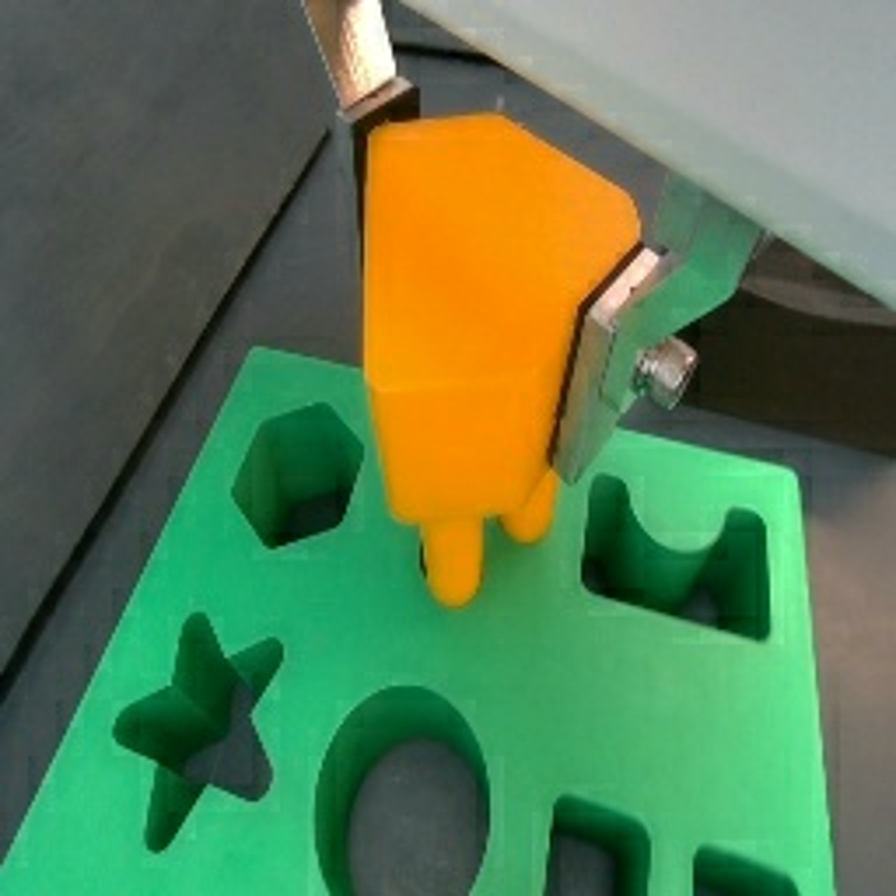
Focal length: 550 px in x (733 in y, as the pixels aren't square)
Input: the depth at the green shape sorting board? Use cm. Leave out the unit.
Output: 17.3
